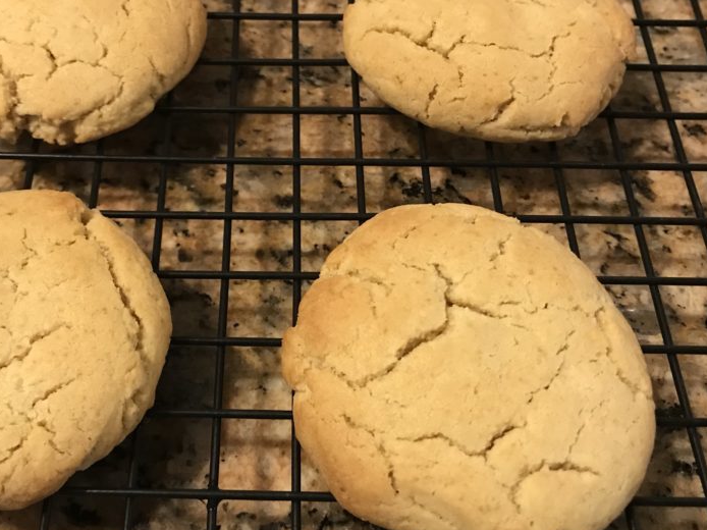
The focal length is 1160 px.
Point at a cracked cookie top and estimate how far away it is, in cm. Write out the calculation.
Location: (471, 382)
Edge pixels: (323, 273), (627, 501)
Size in pixels = √((627 - 323)² + (501 - 273)²) = 380 px
Actual size ≈ 7.1 cm
Distance from the camera = focal length × actual size / size in pixels = 1160 × 7.1 / 380 = 21.7 cm
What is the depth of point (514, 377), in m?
0.215
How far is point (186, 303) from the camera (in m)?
0.252
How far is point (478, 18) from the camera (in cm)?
25.7
